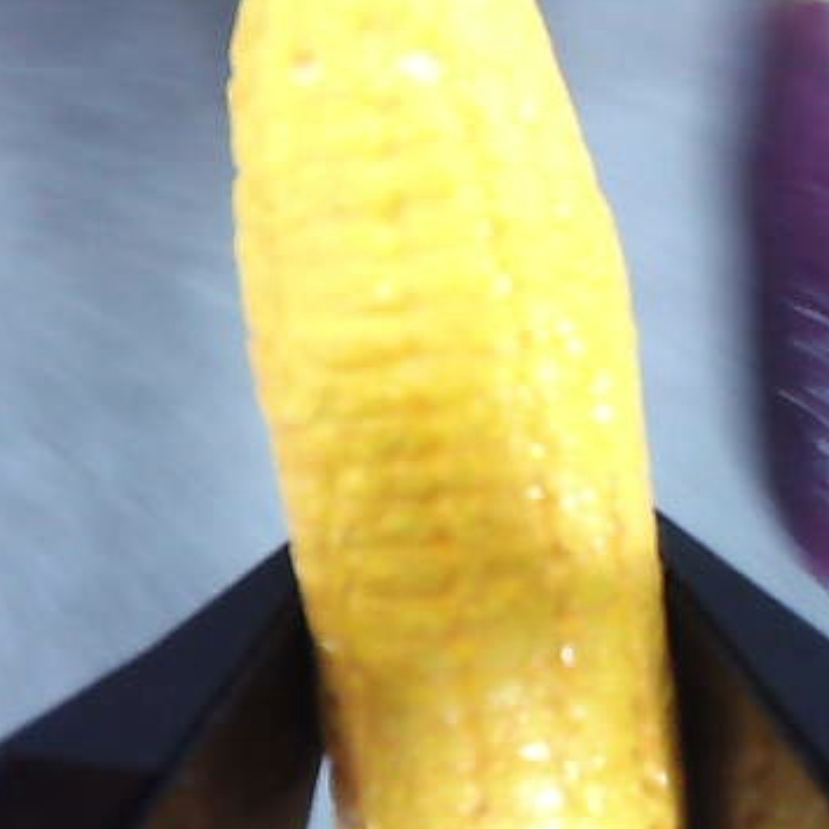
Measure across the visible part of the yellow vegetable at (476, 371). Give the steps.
Real span ≈ 3.5 cm
Endpoints: (261, 399), (635, 351)
Apparent span = √((635 − 261)² + (399 − 351)²) = 377 px
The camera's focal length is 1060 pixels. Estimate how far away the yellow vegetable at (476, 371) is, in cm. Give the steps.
Distance from the camera = focal length × real span ÷ apparent span = 1060 × 3.5 ÷ 377 = 9.8 cm
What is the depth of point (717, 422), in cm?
26.3
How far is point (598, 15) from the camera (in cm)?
23.9
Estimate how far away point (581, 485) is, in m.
0.093
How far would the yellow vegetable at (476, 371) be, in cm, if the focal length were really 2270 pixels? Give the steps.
Distance from the camera = focal length × real span ÷ apparent span = 2270 × 3.5 ÷ 377 = 21.1 cm
